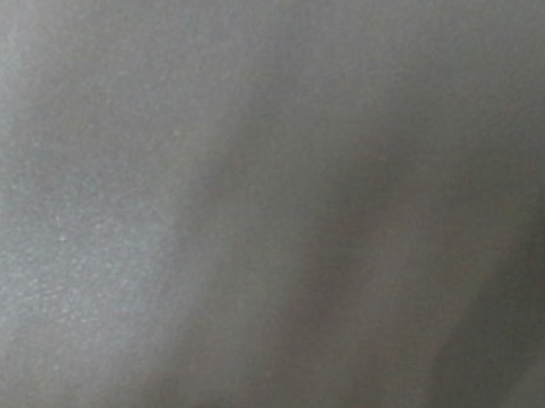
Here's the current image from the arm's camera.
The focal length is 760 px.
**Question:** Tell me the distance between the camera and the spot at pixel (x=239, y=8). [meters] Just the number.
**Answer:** 0.155

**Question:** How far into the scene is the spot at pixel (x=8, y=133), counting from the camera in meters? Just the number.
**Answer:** 0.152

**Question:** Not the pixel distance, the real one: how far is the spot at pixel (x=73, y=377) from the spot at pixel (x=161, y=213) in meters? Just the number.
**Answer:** 0.039

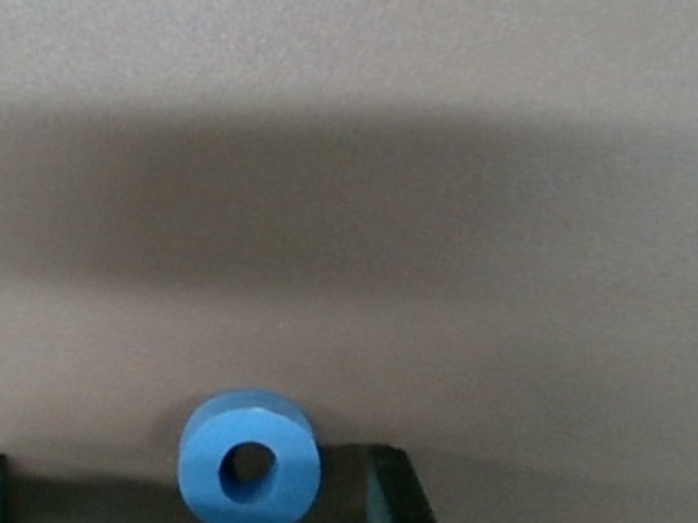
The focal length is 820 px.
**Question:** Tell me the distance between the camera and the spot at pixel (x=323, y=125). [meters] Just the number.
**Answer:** 0.140

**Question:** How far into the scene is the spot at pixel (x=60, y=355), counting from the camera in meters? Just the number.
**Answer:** 0.143

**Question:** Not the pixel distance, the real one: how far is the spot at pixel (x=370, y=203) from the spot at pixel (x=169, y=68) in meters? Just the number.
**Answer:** 0.042

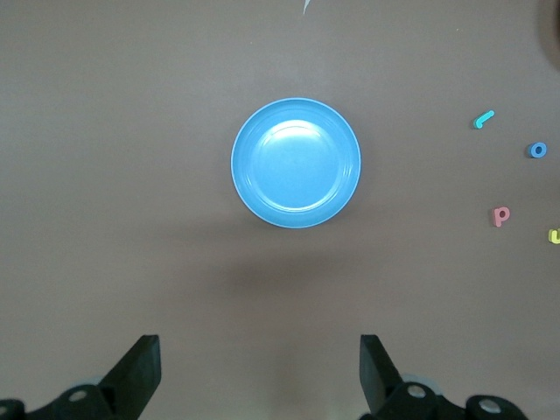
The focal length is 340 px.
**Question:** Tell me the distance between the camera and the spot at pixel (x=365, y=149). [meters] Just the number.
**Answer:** 0.537

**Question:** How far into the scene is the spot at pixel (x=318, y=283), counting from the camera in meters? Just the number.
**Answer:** 0.575

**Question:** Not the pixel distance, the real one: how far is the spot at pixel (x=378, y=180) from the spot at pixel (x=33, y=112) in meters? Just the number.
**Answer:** 0.546

